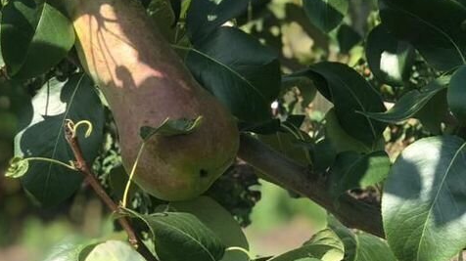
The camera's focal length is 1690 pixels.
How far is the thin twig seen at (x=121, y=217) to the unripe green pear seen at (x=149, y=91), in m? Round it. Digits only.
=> 0.06
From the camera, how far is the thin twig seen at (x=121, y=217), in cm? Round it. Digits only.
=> 80
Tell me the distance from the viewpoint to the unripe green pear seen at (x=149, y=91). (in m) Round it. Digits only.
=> 0.81
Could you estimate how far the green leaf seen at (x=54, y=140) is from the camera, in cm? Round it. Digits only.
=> 85
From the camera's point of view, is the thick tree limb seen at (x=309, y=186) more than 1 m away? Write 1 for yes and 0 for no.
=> 0
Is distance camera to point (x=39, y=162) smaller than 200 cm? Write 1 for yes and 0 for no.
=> 1
